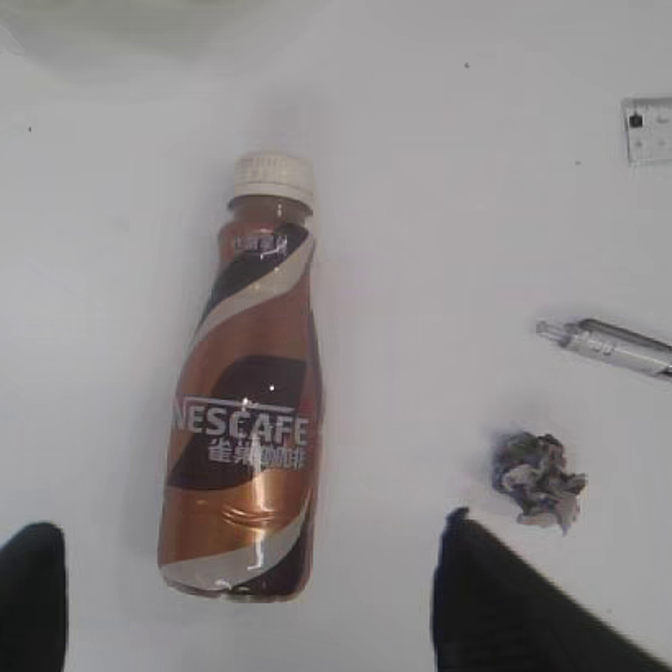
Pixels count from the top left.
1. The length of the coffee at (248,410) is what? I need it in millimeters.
About 162 millimeters, I think.
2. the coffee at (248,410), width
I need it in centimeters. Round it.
Something like 5 centimeters.
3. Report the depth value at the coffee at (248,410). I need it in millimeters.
About 281 millimeters.
